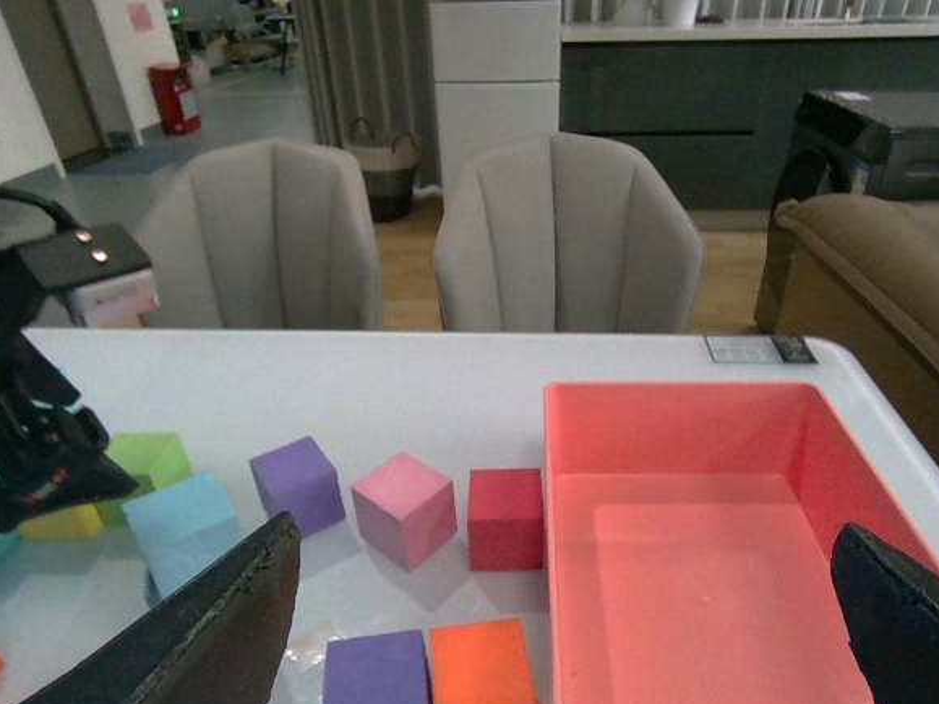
(1) to reach the orange block seen at column 485, row 701 do the jaws go right? True or false?
Solution: false
(2) image from the wrist: is it up or down to get on the orange block seen at column 485, row 701
Solution: In the wrist camera frame, the gripper points at the orange block seen at column 485, row 701 by going down.
